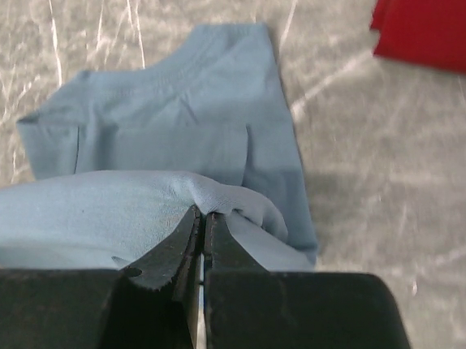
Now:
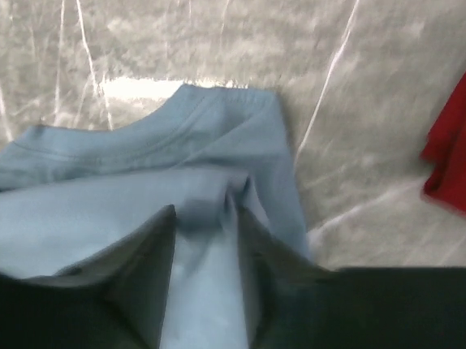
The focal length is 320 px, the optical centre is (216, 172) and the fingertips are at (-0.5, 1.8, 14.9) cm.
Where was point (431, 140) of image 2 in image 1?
[376, 14]
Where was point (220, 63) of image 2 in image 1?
out of view
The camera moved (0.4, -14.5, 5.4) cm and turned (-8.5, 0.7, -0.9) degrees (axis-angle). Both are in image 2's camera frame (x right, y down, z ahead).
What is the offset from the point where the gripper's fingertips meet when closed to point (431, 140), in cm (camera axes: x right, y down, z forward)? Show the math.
Same point in image 1: (376, 14)
Lens distortion: small
With the camera's turn undone = (376, 14) rotated by (8.5, -0.7, 0.9) degrees = (388, -46)
Disparity in y = -46 − 140 = -186 px
Pixels from centre = -46 − 172 = -218 px
Depth = (focal length × move down − pixels from centre × move ahead) ÷ disparity = (320 × (-14.5) − (-218) × 5.4) ÷ (-186) = (-4640 − (-1177.2)) ÷ (-186) = -3462.8 ÷ (-186) = 18.6 cm
Right of the camera ≈ 12.7 cm
Down from the camera ≈ -1.9 cm
From the fingertips = (right, down, depth) − fingertips = (12.7, -1.9, 18.6) − (-0.5, 1.8, 14.9) = (13.2, -3.7, 3.7) cm
Is that point where the fingertips would close? no
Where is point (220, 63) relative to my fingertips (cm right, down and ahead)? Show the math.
Same point in image 1: out of view, so can't triangulate
Depth ≈ 21.5 cm
Right of the camera = (x − centre x) × depth ÷ focal length = (220 − 216) × 21.5 ÷ 320 = 0.3 cm
Down from the camera = (y − centre y) × depth ÷ focal length = (63 − 172) × 21.5 ÷ 320 = -7.3 cm
From the fingertips = (right, down, depth) − fingertips = (0.3, -7.3, 21.5) − (-0.5, 1.8, 14.9) = (0.8, -9.1, 6.6) cm
Is that point where the fingertips would close? no
